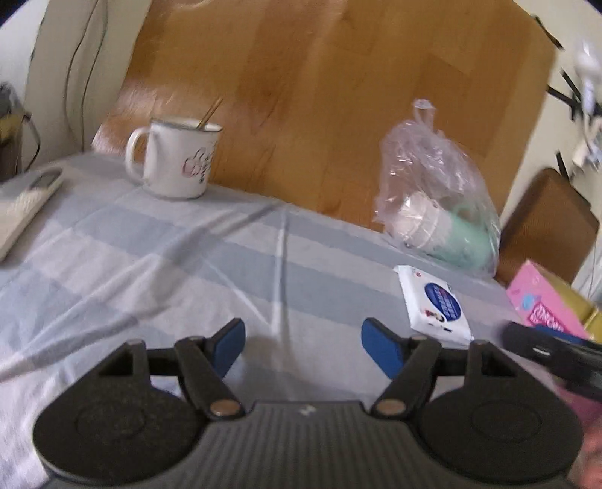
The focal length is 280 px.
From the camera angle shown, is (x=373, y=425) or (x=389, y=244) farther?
(x=389, y=244)

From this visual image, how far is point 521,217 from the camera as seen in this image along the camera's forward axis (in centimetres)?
44.3

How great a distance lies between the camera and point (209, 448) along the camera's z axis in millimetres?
44

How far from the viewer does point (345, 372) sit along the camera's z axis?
0.164 metres

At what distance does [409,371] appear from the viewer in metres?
0.073

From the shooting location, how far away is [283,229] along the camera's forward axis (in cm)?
30.9

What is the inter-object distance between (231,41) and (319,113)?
0.649ft

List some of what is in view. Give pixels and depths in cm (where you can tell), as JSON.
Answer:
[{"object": "wooden board", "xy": [320, 94], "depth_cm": 38.2}, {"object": "white enamel mug", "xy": [177, 162], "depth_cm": 27.1}, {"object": "remote", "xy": [23, 203]}]

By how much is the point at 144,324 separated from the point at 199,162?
20.9cm

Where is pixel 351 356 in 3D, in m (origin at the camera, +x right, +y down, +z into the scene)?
(0.029, 0.067, 0.177)

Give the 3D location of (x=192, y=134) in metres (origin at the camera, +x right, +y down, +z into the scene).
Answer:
(-0.125, -0.130, 0.262)

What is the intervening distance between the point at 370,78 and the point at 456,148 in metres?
0.177

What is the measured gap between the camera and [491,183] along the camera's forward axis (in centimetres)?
43.2

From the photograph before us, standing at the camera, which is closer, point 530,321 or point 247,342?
point 247,342

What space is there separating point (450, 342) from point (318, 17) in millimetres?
468

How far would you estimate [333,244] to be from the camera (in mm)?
321

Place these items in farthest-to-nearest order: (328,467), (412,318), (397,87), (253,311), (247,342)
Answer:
(397,87) > (412,318) > (253,311) > (247,342) > (328,467)

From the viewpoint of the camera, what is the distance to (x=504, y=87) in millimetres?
333
